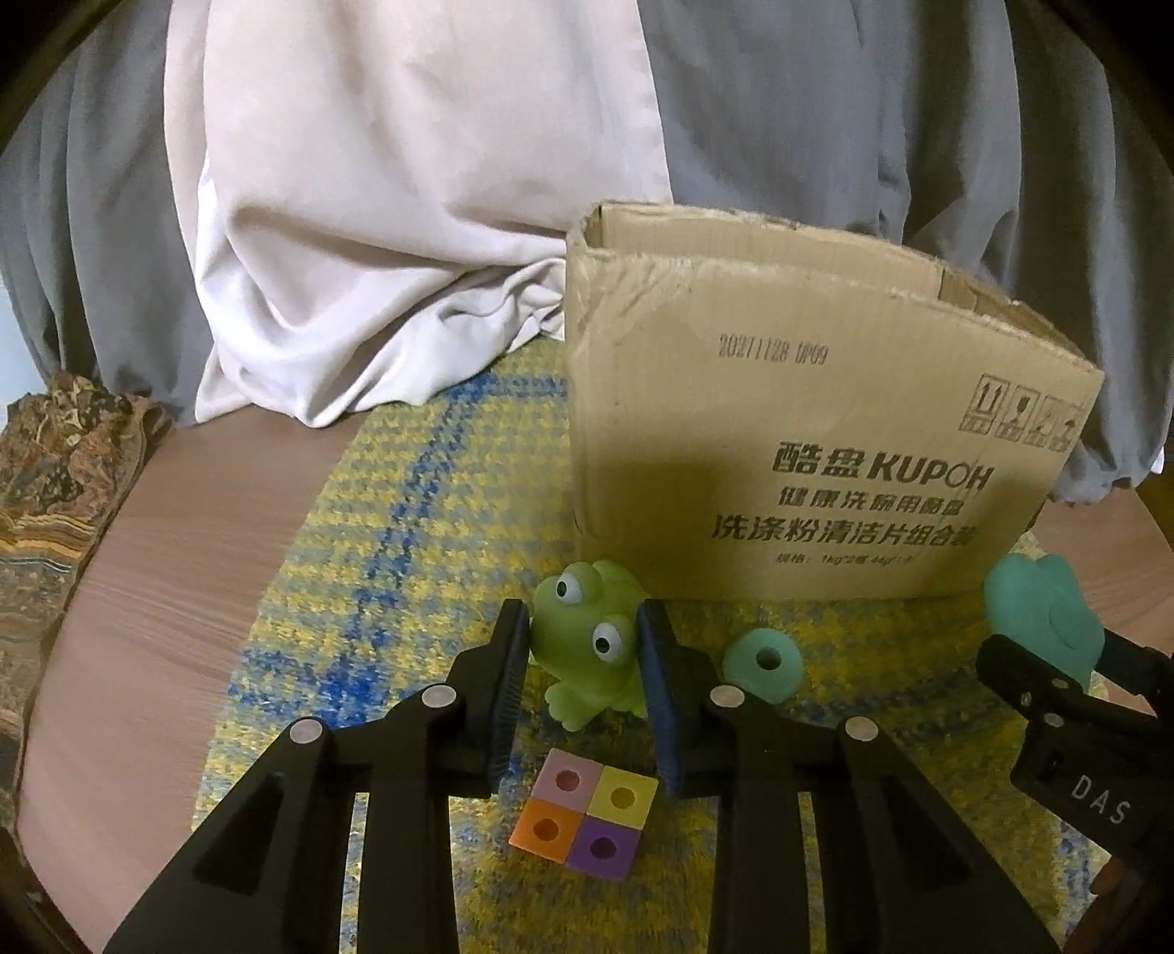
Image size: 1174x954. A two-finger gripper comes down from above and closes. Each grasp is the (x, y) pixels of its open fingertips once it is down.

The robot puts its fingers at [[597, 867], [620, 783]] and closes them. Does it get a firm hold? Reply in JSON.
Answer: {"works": false, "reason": "too_narrow"}

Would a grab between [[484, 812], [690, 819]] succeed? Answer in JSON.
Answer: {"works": true}

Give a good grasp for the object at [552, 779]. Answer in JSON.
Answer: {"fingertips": [[507, 789], [670, 843]]}

